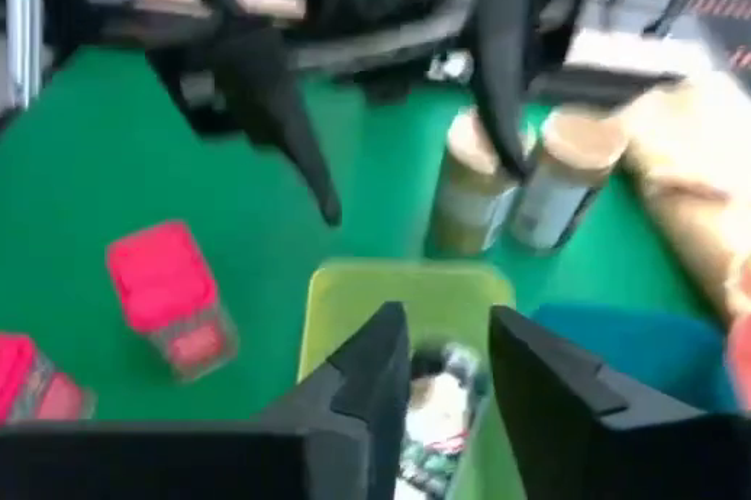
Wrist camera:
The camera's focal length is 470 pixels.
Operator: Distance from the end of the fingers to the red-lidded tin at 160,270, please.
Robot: 21.5cm
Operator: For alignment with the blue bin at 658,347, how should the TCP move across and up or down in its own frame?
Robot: right by 16.7cm, then down by 13.0cm
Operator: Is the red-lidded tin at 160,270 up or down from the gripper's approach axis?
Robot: down
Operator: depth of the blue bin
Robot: 33.0cm
